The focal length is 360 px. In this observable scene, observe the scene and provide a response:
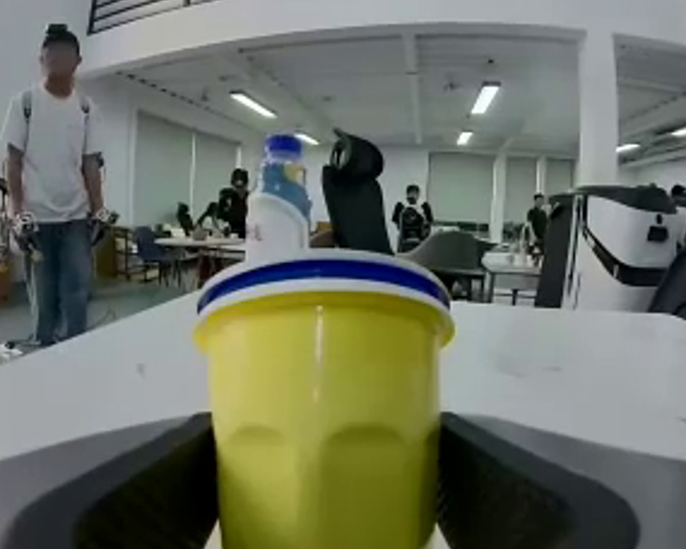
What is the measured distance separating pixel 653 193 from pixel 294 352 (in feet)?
7.216

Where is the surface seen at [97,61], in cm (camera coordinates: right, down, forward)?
(-272.0, -234.4, 312.3)

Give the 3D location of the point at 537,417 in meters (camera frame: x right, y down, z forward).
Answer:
(0.126, 0.094, 0.216)

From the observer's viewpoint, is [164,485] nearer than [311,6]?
Yes

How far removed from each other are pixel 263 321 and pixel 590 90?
10.325ft

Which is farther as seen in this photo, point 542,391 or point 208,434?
point 542,391

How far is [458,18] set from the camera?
2325 mm

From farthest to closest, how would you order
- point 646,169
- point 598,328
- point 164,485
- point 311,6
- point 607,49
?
point 646,169 → point 311,6 → point 607,49 → point 598,328 → point 164,485

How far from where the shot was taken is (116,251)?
3.996 m

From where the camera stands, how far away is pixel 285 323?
6.7cm

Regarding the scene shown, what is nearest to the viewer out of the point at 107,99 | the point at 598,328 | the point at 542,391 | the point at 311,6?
the point at 542,391

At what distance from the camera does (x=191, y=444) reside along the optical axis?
7.1cm

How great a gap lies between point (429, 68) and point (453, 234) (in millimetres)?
2716

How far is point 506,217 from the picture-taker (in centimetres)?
483.7

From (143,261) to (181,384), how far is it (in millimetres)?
4575

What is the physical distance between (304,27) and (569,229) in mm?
2505

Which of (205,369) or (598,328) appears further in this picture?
(598,328)

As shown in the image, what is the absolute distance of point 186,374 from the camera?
24.3 centimetres

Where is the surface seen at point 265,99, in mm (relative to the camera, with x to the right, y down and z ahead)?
(-1063, -2436, 4639)

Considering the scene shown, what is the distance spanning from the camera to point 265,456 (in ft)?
0.218

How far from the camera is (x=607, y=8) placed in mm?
2030

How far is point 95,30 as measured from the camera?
3.173 metres

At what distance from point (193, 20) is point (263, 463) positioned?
3.912m
